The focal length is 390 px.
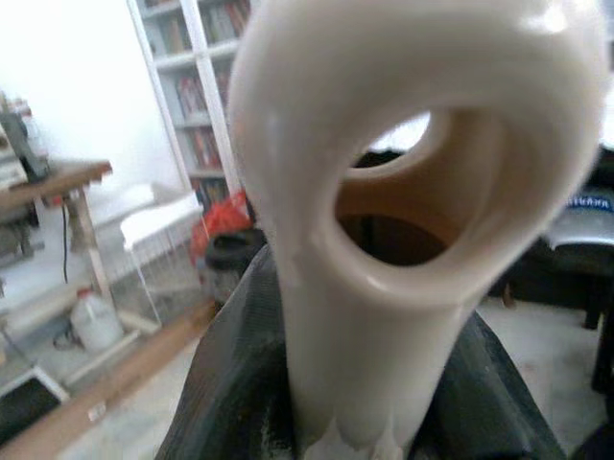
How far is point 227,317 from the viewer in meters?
0.069

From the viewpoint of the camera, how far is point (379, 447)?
0.059 metres

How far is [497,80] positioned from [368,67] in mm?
17

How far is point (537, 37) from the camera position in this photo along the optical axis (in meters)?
0.047

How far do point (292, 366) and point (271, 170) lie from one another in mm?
30

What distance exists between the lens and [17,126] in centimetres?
103.8

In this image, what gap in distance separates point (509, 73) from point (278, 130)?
31mm

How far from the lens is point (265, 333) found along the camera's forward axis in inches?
2.42

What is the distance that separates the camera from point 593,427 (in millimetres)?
868

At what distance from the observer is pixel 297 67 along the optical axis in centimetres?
4.9

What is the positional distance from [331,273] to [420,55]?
0.103ft

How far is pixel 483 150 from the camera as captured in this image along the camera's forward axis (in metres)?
0.062

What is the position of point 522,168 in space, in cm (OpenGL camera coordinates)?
(3.1, 0.8, -5.7)

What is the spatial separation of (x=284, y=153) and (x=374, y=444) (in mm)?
46

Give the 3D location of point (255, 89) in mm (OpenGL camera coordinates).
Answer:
(-8, 19, -53)

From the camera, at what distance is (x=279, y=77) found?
0.166 feet

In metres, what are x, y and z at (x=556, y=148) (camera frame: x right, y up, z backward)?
(0.034, 0.011, -0.054)
